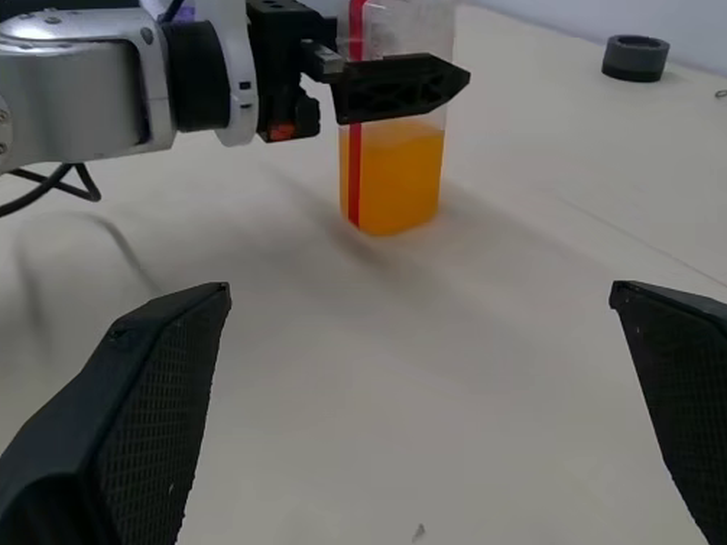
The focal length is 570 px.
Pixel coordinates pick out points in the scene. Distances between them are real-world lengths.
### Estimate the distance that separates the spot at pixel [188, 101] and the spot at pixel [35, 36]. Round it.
6 cm

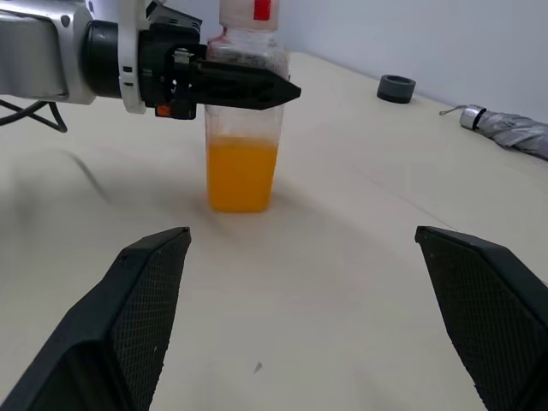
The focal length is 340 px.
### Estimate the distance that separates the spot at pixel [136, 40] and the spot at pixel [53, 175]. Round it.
18 cm

